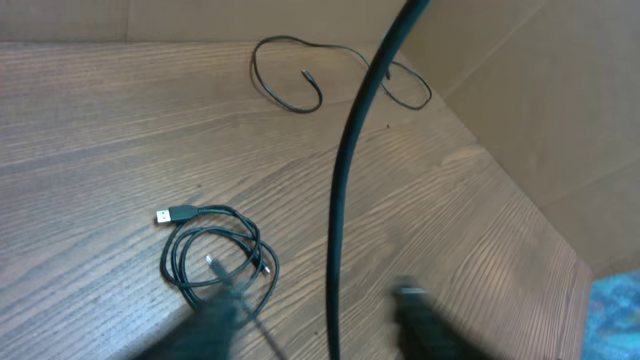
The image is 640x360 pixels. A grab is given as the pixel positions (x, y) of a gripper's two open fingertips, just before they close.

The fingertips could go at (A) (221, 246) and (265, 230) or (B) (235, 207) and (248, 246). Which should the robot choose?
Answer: A

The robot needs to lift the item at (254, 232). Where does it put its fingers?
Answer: [[212, 201], [222, 242]]

